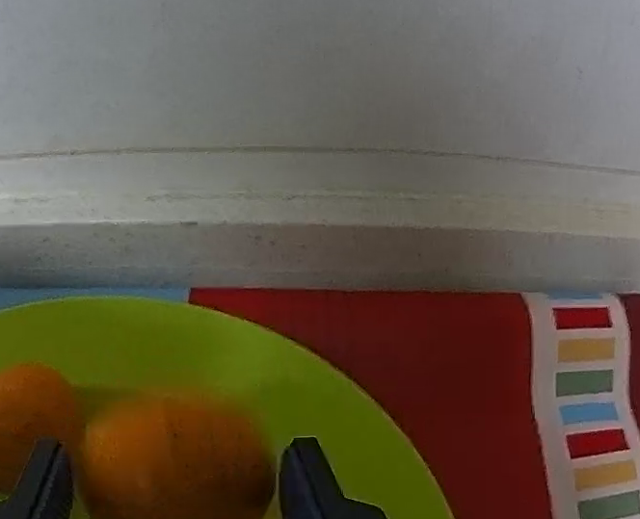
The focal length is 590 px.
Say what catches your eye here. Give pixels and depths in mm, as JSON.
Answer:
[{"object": "plate", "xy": [370, 460], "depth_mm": 168}, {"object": "blurred orange", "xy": [177, 475], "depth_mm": 99}]

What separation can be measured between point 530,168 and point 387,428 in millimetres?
111

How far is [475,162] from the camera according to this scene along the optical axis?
21.2 cm

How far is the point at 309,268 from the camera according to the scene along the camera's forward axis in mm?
216

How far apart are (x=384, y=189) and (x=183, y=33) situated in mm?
88

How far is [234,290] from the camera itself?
8.50 inches

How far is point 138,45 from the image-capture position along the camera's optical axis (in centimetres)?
16.9

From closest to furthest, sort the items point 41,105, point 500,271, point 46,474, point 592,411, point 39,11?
point 46,474
point 39,11
point 41,105
point 592,411
point 500,271

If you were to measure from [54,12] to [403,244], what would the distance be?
5.55 inches

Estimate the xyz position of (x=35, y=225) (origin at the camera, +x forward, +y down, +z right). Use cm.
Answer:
(19.4, -1.3, -10.0)

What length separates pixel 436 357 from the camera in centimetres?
20.6

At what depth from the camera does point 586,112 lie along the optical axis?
200mm

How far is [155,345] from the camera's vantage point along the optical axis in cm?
19.0

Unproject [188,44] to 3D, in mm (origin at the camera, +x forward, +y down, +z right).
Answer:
(172, -67, -38)

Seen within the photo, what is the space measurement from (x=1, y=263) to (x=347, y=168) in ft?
0.439

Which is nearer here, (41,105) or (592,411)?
(41,105)

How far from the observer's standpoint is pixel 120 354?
18.7cm

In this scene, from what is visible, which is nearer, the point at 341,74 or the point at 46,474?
the point at 46,474
